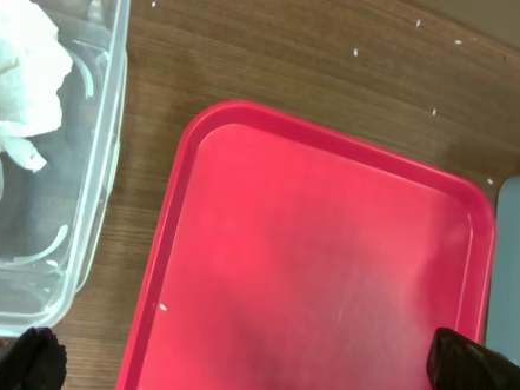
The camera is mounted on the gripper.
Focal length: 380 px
1. What is the fingertip distance to the textured red tray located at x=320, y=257?
22.6 cm
